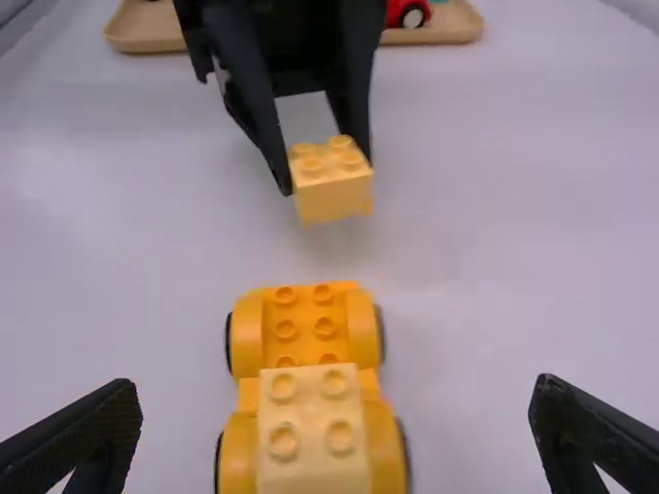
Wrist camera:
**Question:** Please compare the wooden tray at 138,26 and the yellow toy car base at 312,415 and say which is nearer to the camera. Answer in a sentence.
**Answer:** I'd say the yellow toy car base.

